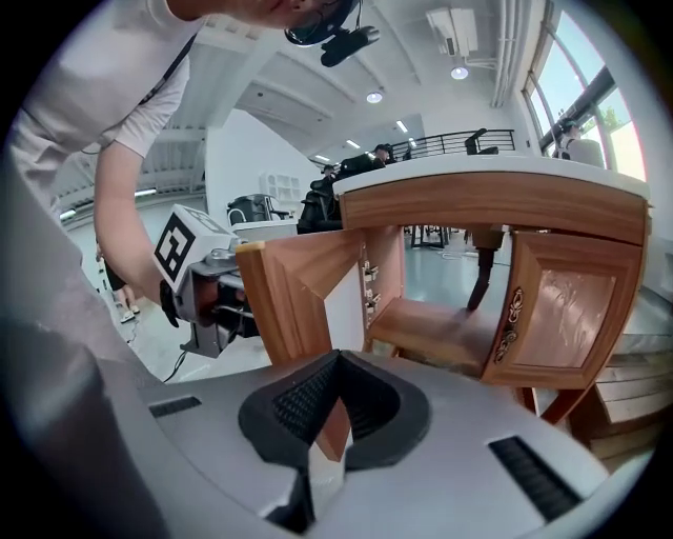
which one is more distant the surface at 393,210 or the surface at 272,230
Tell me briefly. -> Farther: the surface at 272,230
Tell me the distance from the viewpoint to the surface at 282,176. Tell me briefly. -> That's 3.67 m.
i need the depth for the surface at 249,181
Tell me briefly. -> Depth: 3.00 m.
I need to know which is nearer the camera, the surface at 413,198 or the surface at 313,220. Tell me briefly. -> The closer one is the surface at 413,198.
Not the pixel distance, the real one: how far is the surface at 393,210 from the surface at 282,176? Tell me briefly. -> roughly 4.43 m
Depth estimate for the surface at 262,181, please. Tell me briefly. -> That's 3.31 m.
